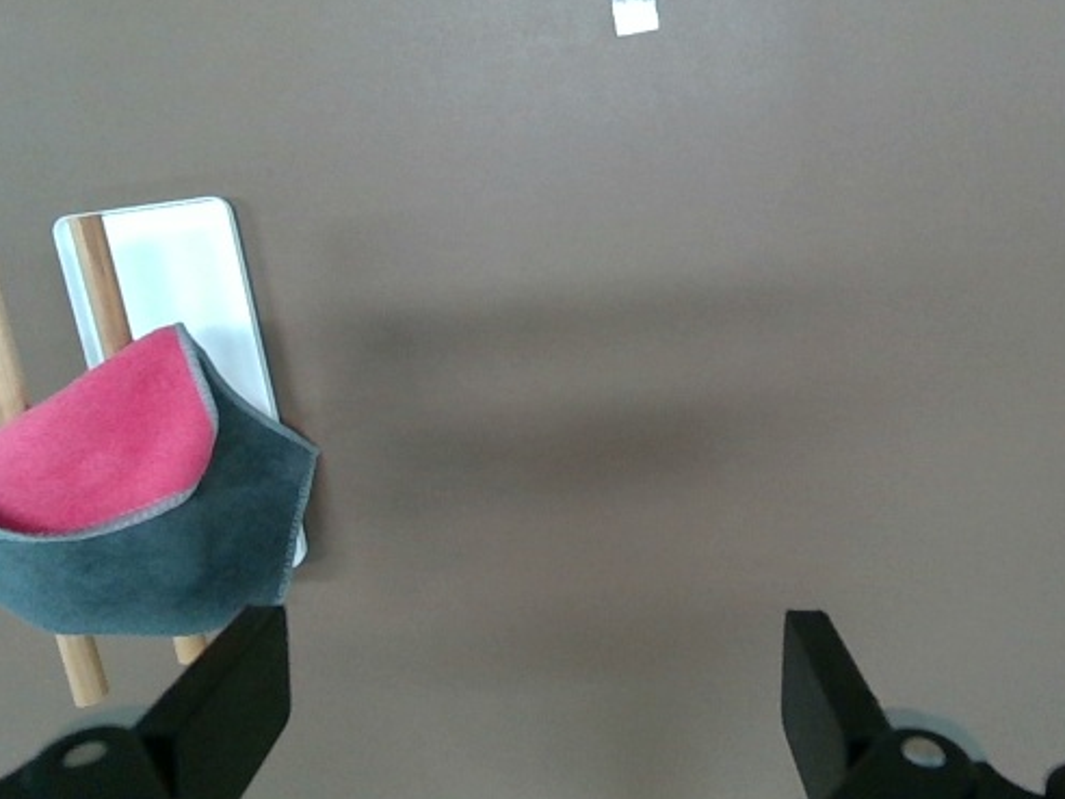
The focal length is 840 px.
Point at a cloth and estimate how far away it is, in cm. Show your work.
Pixel: (113, 505)
Opposite edges: (51, 398), (176, 633)
Size in pixels = √((176 − 51)² + (633 − 398)²) = 266 px
Actual size ≈ 13.8 cm
Depth = focal length × actual size ÷ size in pixels = 840 × 13.8 ÷ 266 = 43.6 cm
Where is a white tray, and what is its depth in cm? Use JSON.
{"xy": [165, 267], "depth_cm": 50.5}
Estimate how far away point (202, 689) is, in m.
0.120
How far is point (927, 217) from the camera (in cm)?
50.5
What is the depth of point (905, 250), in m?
0.508
